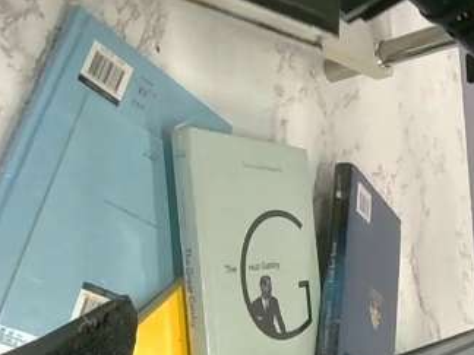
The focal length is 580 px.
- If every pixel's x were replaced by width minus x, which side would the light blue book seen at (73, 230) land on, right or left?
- Right.
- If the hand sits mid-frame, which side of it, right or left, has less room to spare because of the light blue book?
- Left.
